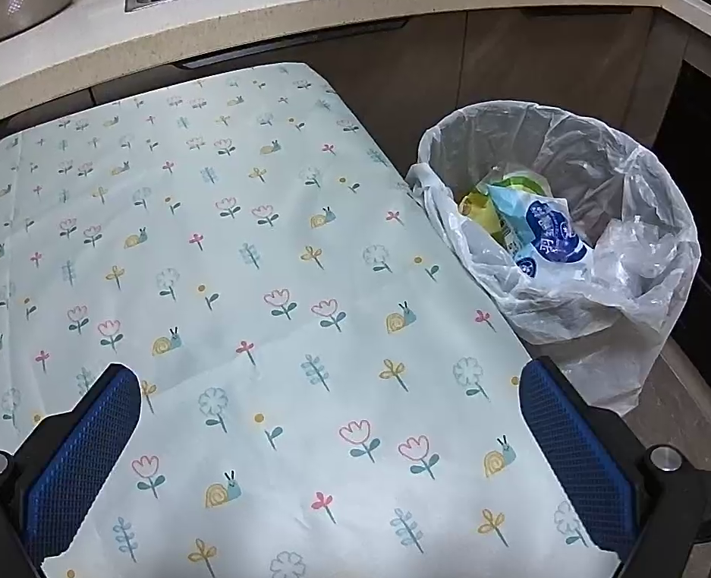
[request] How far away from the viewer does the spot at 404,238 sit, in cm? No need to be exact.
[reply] 31 cm
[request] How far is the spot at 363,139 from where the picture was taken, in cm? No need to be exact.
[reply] 38 cm
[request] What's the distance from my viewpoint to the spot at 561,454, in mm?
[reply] 94 mm
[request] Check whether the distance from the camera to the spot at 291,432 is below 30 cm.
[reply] Yes
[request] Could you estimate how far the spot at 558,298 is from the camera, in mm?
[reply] 269 mm
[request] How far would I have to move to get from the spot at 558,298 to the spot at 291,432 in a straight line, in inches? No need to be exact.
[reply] 7 in
